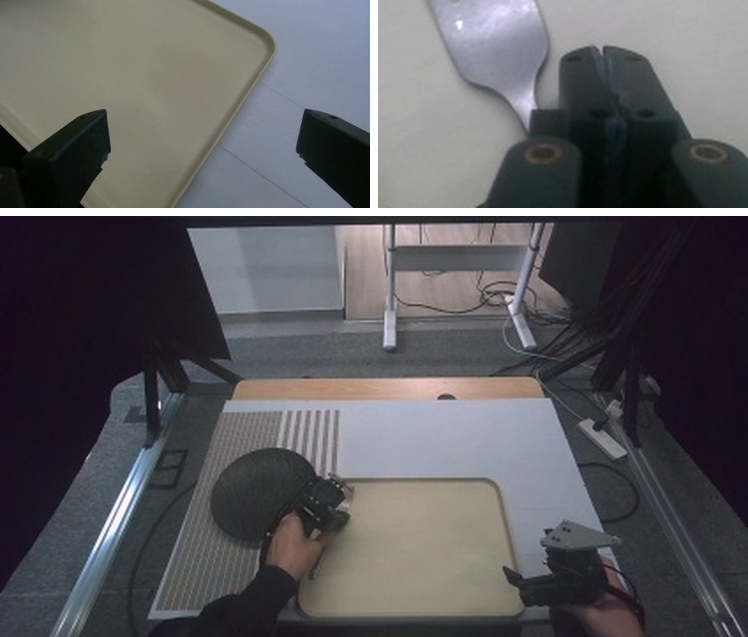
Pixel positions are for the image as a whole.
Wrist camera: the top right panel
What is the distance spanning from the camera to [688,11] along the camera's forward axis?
0.112 meters

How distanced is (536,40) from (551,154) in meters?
0.038

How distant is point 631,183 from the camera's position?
8.4cm

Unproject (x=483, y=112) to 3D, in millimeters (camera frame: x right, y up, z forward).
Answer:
(-18, -2, 107)

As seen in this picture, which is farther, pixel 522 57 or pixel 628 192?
pixel 522 57

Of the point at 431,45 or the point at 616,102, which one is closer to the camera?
the point at 616,102

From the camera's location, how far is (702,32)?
0.367ft

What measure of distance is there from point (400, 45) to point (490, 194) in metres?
0.055

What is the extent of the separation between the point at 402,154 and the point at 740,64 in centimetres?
8.3

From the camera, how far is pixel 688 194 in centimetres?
7.1

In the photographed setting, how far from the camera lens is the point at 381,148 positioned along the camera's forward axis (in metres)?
0.105

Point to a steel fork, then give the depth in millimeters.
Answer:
(482, 5), 110 millimeters

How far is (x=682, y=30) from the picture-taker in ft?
0.366

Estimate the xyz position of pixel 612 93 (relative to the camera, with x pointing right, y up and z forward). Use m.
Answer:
(0.010, 0.002, 0.091)

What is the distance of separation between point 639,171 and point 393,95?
6.0 centimetres

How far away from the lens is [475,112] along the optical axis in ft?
0.352

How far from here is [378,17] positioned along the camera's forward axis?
10.9cm
